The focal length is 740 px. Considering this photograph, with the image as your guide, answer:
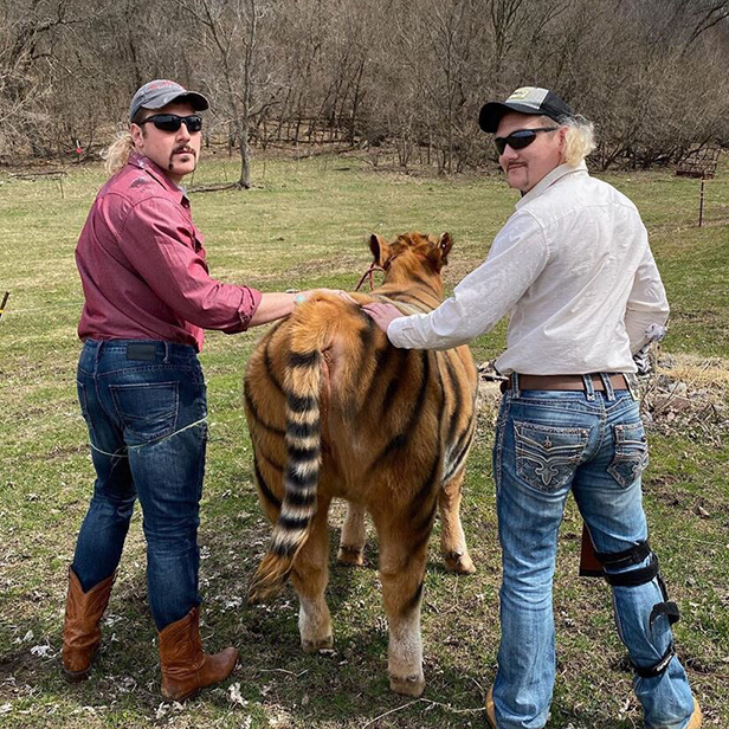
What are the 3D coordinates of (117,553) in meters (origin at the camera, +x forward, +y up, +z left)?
(3.88, -0.99, 1.29)

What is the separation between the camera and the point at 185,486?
353 centimetres

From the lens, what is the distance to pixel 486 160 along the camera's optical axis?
44.7 m

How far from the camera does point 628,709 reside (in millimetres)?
3515

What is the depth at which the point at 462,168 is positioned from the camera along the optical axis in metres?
43.6

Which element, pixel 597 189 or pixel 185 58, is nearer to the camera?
pixel 597 189

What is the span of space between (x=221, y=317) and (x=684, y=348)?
8679mm

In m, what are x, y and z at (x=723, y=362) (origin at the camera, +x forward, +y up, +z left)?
(8.35, 0.02, -4.07)

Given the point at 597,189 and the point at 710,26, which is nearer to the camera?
the point at 597,189

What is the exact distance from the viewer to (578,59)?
49176 mm

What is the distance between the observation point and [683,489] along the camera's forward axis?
5.86 meters

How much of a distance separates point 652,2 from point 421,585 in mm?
78253

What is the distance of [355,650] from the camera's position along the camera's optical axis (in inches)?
160

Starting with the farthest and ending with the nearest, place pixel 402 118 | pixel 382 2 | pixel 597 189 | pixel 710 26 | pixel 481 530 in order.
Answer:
pixel 710 26 > pixel 382 2 > pixel 402 118 > pixel 481 530 > pixel 597 189

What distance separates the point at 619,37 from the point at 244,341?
4899cm

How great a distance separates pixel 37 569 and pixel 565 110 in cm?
433

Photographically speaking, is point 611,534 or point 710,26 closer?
point 611,534

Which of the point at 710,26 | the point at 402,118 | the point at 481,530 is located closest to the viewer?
the point at 481,530

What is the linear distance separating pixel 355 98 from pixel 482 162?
13715 millimetres

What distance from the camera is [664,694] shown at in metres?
3.20

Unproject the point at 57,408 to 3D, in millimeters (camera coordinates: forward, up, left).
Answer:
(8803, -527, 3649)

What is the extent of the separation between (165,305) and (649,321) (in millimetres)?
2151

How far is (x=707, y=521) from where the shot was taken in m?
5.35
